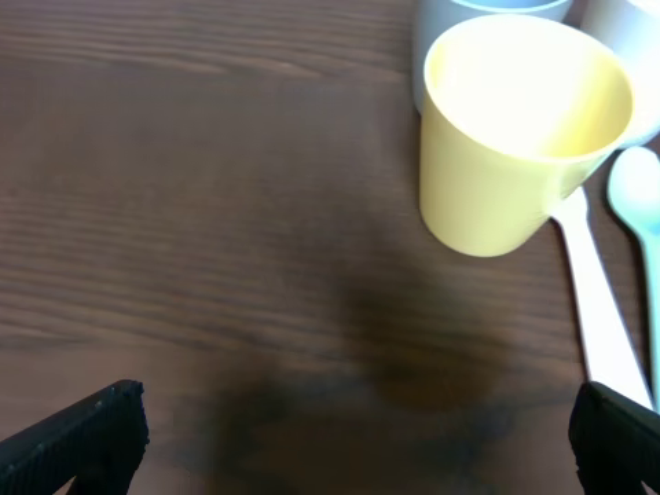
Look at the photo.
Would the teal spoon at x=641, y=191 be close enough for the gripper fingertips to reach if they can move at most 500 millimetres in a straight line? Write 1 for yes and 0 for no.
1
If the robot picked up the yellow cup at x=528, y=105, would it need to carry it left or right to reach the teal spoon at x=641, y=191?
right
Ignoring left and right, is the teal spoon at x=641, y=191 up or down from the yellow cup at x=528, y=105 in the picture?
down
